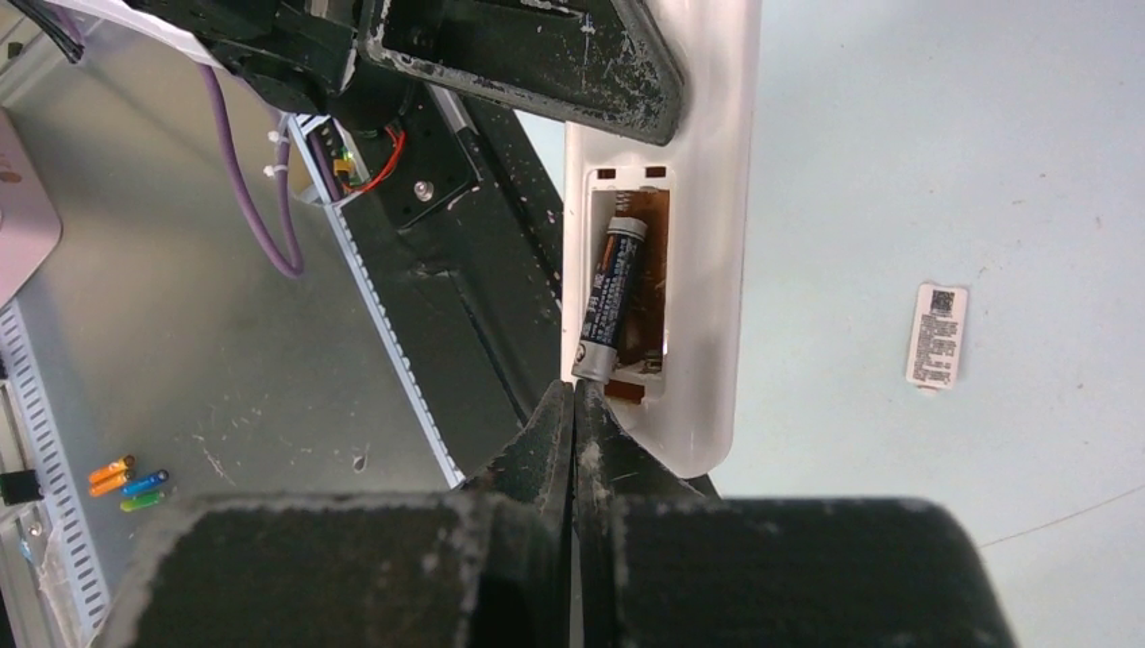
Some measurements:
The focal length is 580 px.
How far from the camera would you say the small printed white label at (937, 335) is? Measure in centimetres. Digits only.
Answer: 31.4
What's the physical length of the small printed white label at (937, 335)? Measure in centimetres. Digits only.
Answer: 5.7
